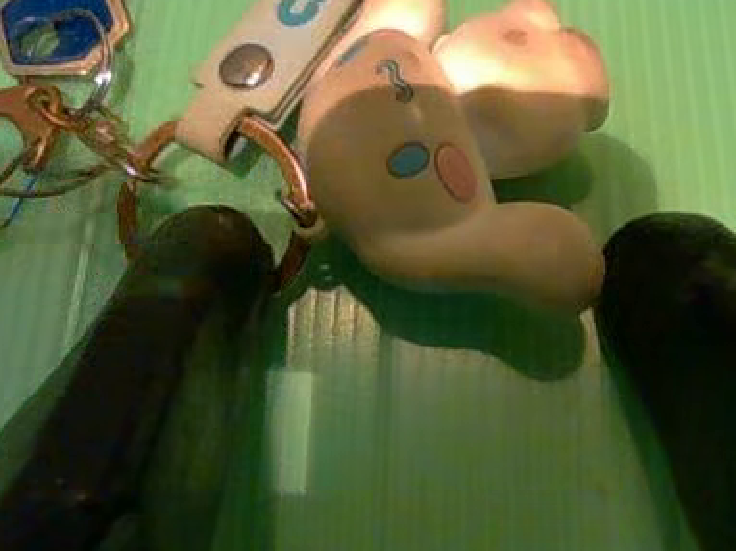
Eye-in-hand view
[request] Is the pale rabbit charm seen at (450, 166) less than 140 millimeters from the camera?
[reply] yes
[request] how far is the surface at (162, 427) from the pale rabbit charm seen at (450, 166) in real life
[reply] roughly 47 millimeters
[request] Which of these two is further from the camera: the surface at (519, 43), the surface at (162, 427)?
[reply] the surface at (519, 43)
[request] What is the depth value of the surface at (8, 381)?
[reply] roughly 107 millimeters
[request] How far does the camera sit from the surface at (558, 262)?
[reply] roughly 88 millimeters
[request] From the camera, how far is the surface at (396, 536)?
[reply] roughly 97 millimeters
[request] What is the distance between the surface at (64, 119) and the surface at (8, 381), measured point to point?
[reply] roughly 37 millimeters
